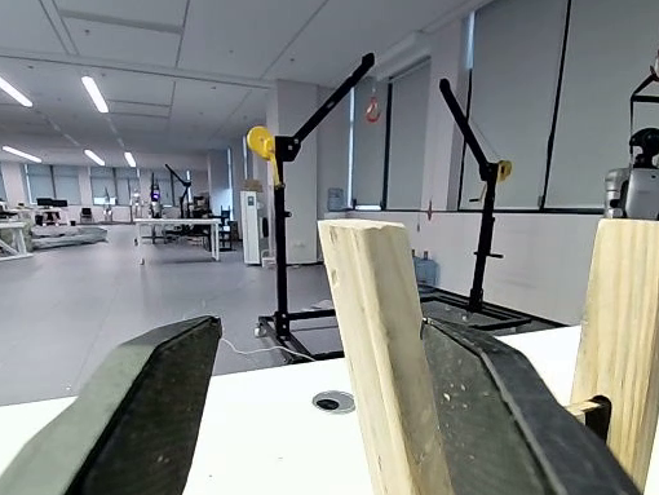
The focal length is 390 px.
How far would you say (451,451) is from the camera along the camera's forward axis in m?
0.08

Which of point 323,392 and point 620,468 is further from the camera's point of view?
point 323,392

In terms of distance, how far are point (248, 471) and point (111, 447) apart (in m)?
0.35

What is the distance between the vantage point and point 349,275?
0.473ft

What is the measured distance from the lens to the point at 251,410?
45.8 centimetres

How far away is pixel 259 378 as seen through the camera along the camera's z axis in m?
0.55

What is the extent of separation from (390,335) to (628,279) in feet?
0.50

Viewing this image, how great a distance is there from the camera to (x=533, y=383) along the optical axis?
0.209 feet

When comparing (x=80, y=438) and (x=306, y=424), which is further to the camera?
(x=306, y=424)

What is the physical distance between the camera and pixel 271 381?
1.759 feet

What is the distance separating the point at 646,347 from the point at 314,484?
10.95 inches

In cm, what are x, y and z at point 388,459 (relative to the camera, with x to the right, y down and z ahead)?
(2.3, 8.3, 14.4)

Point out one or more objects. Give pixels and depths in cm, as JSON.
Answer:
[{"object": "standing leg", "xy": [389, 397], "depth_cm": 13.5}]

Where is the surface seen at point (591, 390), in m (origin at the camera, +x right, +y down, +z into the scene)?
(0.142, 0.078, 0.205)

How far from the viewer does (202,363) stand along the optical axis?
0.09m

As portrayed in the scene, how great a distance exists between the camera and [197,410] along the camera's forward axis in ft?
0.27

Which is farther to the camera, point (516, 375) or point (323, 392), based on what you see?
point (323, 392)

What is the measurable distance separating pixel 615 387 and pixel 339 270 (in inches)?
6.48
